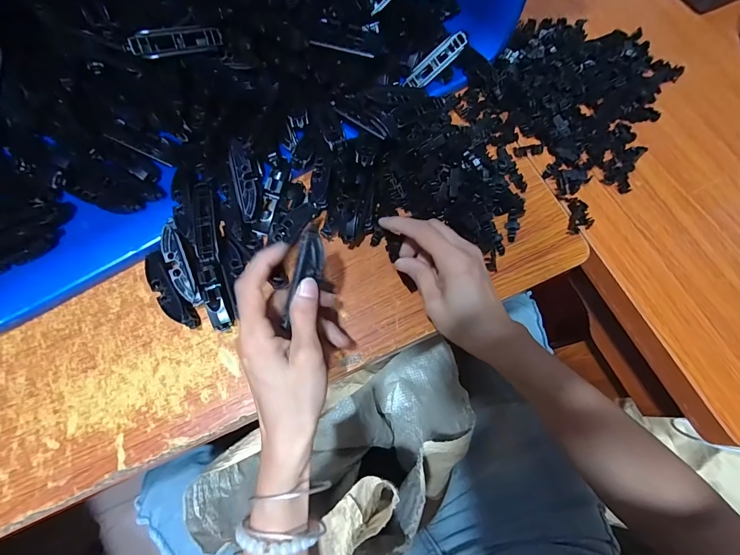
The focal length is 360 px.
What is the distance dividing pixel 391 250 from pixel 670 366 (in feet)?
0.916

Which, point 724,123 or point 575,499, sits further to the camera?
point 724,123

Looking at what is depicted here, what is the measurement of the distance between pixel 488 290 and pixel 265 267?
6.49 inches

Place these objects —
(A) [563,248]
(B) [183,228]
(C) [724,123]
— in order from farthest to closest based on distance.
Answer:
(C) [724,123] > (A) [563,248] > (B) [183,228]

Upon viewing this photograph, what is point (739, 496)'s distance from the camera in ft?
1.448

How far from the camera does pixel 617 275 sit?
13.96 inches

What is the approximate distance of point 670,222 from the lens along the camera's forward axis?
37.6cm

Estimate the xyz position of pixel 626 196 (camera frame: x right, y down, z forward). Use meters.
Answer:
(0.272, -0.086, 0.383)

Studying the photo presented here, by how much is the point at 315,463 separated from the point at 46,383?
28.3 centimetres

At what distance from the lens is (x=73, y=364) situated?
1.004 ft

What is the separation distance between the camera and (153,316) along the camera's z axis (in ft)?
1.057

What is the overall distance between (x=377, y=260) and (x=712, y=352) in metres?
0.320

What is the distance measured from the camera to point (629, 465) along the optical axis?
0.268m

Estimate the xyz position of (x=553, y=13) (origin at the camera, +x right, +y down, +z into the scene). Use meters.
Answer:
(0.238, -0.342, 0.468)

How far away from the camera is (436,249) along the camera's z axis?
0.275m

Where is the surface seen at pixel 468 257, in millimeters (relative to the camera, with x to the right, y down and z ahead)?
(75, -15, 274)

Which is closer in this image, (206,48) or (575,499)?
(206,48)

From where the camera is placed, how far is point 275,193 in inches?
13.47

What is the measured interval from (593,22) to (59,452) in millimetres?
725

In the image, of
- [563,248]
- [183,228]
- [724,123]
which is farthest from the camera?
[724,123]

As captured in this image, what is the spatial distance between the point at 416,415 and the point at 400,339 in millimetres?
293

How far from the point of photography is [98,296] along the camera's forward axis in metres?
0.326

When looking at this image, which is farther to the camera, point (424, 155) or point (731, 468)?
point (731, 468)
